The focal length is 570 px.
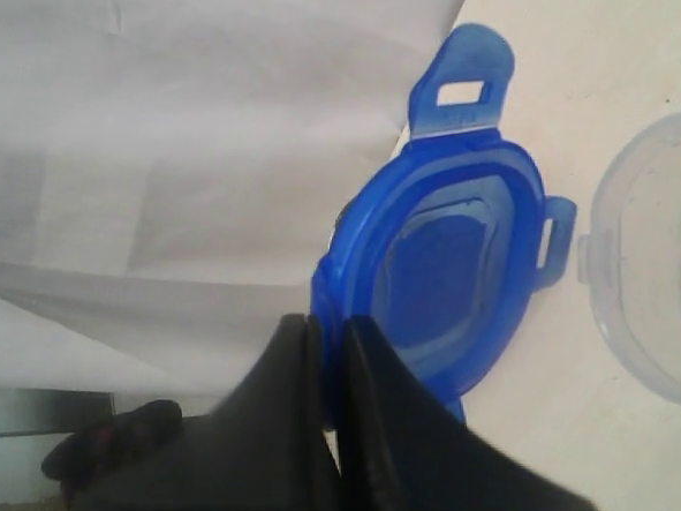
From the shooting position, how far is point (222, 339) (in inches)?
24.16

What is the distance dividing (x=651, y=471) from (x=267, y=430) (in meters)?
0.322

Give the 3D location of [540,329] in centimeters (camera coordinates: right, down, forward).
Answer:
(13.6, 5.0, 39.0)

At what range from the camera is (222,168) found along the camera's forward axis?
48.6 cm

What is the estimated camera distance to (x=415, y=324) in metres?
0.167

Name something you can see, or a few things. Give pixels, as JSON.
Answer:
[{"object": "blue lid", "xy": [454, 260]}]

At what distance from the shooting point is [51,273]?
0.477 meters

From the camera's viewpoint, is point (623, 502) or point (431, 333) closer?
point (431, 333)

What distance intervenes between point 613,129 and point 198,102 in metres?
0.301

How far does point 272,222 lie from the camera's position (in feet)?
1.776

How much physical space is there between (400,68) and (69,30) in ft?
0.872

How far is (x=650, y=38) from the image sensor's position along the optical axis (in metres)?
0.335

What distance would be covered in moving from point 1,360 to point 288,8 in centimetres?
39.0

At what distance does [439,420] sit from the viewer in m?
0.077

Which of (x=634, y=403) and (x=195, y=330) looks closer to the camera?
(x=634, y=403)

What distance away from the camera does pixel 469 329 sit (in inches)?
7.11

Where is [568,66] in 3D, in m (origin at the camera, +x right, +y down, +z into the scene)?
(0.155, -0.128, 0.384)

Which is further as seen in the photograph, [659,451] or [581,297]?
[581,297]
